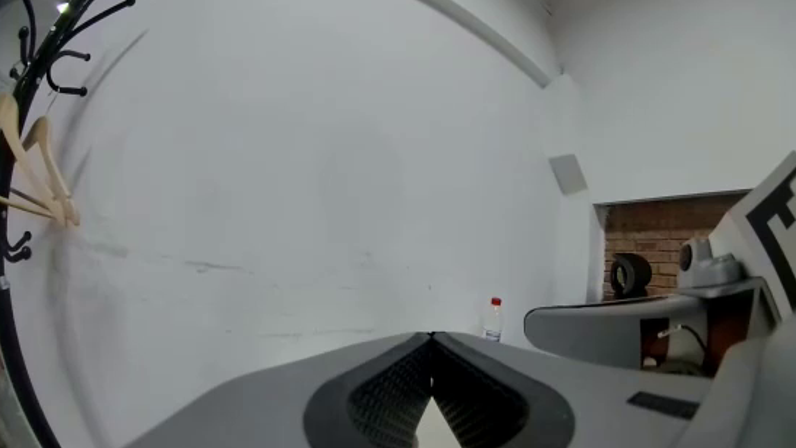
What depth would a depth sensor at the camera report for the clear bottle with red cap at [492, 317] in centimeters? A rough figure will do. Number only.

67

